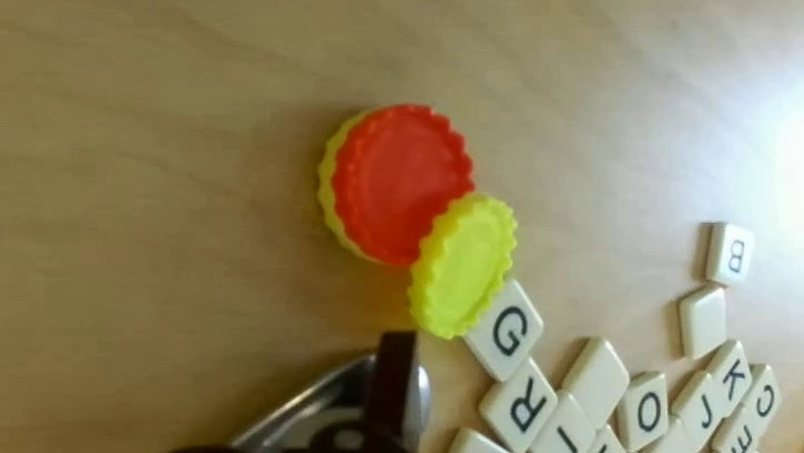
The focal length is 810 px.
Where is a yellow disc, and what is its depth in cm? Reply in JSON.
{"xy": [467, 247], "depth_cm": 16.5}
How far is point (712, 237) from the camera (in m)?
0.251
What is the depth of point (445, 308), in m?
0.166
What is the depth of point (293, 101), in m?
0.152
